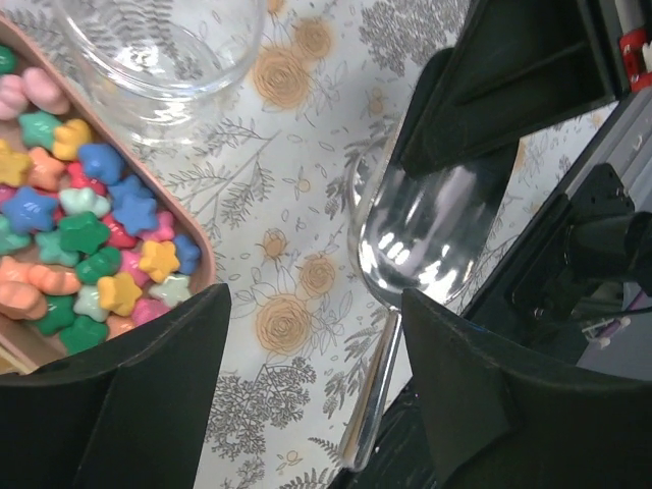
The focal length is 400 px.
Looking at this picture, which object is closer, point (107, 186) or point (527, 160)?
point (107, 186)

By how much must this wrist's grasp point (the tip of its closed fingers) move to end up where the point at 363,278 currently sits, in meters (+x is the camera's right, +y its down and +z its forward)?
(0.021, -0.005, 0.023)

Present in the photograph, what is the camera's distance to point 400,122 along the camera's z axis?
176mm

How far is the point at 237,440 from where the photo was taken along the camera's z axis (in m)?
0.260

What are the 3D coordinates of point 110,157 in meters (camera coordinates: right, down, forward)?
(-0.110, -0.048, 0.209)

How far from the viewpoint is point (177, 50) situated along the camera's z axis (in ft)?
0.830

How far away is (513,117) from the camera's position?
164mm

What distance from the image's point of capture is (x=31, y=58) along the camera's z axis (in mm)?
197

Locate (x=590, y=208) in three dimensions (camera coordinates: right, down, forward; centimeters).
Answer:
(27.6, -4.1, 40.1)

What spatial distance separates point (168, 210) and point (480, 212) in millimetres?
167

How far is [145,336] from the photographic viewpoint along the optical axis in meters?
0.094

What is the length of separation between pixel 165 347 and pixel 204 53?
0.229 metres

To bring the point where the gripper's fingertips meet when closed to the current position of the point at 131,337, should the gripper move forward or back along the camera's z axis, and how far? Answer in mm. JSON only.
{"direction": "back", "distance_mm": 56}

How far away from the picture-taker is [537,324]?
36.7 centimetres

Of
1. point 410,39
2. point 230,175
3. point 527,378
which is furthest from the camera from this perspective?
point 410,39

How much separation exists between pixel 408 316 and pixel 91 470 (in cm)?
10.1

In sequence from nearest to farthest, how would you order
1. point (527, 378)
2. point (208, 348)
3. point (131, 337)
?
point (527, 378)
point (131, 337)
point (208, 348)

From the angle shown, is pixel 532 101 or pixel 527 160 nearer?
pixel 532 101

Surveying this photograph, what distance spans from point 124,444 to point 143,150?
0.209 meters

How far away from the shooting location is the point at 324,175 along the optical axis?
290 millimetres

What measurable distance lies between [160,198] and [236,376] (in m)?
0.123

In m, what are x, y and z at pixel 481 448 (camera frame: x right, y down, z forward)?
(0.032, 0.039, 0.077)

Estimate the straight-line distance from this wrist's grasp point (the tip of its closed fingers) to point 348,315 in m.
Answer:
0.150

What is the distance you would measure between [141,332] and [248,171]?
7.33 inches

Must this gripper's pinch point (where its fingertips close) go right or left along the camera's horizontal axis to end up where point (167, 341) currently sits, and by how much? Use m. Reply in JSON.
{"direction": "left", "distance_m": 0.033}

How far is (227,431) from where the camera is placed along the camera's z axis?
0.257 metres

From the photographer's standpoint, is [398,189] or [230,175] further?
[230,175]
